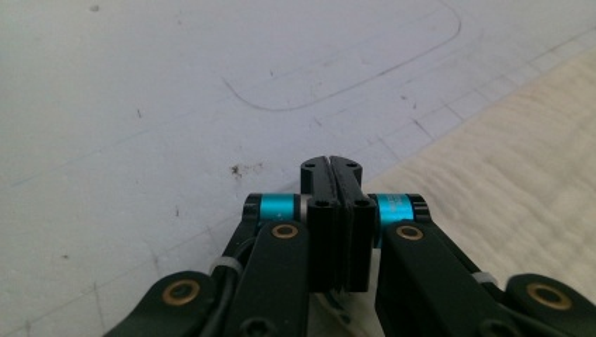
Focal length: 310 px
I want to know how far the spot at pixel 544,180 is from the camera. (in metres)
About 0.121 m
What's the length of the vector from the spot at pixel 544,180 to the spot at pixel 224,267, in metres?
About 0.128 m
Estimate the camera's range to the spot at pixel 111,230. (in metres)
About 0.110 m
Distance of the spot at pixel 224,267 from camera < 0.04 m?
No
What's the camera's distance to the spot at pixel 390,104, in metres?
About 0.143 m
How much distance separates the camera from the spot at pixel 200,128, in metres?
About 0.136 m
